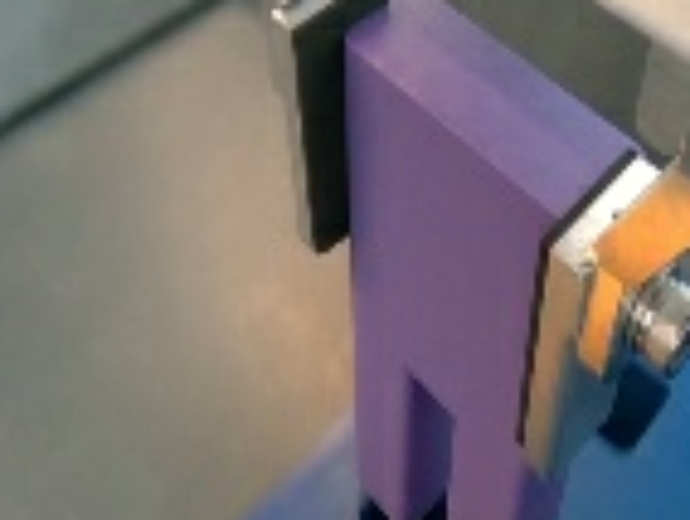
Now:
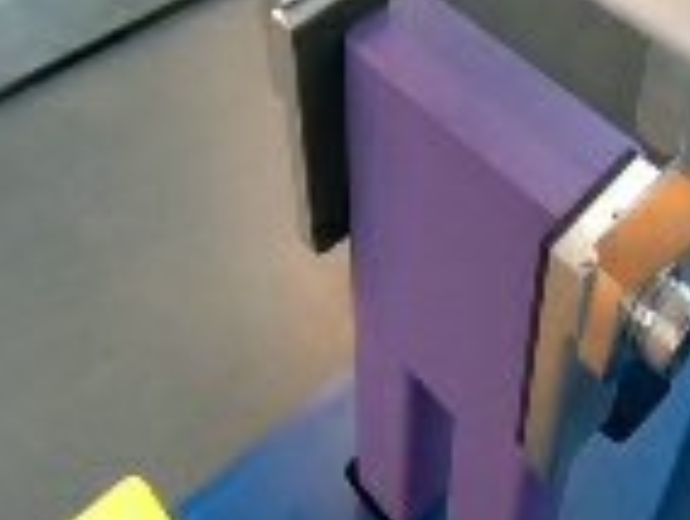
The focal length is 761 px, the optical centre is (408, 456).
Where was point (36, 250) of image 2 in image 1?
[3, 320]
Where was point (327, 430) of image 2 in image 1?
[338, 477]
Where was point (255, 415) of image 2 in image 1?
[249, 465]
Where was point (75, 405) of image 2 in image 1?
[61, 478]
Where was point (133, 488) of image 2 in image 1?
out of view
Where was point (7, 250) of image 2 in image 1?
out of view
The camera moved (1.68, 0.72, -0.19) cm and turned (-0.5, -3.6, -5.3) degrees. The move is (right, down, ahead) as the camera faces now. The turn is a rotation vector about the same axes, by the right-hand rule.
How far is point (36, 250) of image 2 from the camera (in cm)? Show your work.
Match in image 1: (3, 320)
Lens distortion: small, but non-square pixels can throw off triangulation
Depth by eye: about 32.3 cm
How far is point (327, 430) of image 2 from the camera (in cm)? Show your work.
Match in image 1: (338, 477)
Lens distortion: small
Without the rotation = (338, 477) rotated by (0.5, 3.6, 5.3) degrees = (385, 466)
Disparity in x = 385 - 327 = 58 px
Pixels from centre = 385 - 408 = -23 px
Depth = (focal length * move right - pixels from centre * move ahead) / disparity = (761 * 1.68 - (-23) * (-0.19)) / 58 = (1278.48 - 4.37) / 58 = 1274.11 / 58 = 22.0 cm
